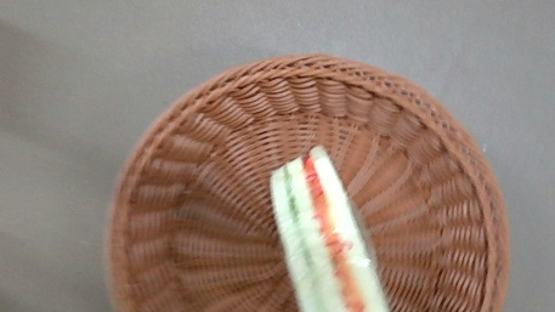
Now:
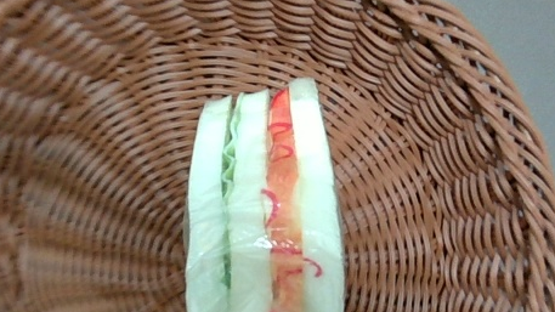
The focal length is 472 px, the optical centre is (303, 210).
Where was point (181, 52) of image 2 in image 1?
[245, 134]
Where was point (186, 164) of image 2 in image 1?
[266, 199]
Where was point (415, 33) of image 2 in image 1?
[381, 94]
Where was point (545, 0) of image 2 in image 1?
[460, 35]
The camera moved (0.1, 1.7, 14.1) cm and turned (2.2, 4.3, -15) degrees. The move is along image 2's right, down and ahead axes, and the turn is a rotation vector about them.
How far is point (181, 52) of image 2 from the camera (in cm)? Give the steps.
In image 1: (245, 134)
Lens distortion: small
With the camera's turn undone = (245, 134) rotated by (-2.2, -4.3, 15) degrees = (229, 135)
Shift in y = 135 - 52 = 83 px
Pixels from centre = 135 - 210 = -75 px
Depth = (focal length * move down - pixels from centre * move ahead) / shift = (472 * 1.7 - (-75) * 14.1) / 83 = (802.4 - (-1057.5)) / 83 = 1859.9 / 83 = 22.4 cm
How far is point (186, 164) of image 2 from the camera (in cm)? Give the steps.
In image 1: (266, 199)
Lens distortion: small
With the camera's turn undone = (266, 199) rotated by (-2.2, -4.3, 15) degrees = (232, 203)
Shift in x = 232 - 186 = 46 px
Pixels from centre = 232 - 303 = -71 px
Depth = (focal length * move right - pixels from centre * move ahead) / shift = (472 * 0.1 - (-71) * 14.1) / 46 = (47.2 - (-1001.1)) / 46 = 1048.3 / 46 = 22.8 cm
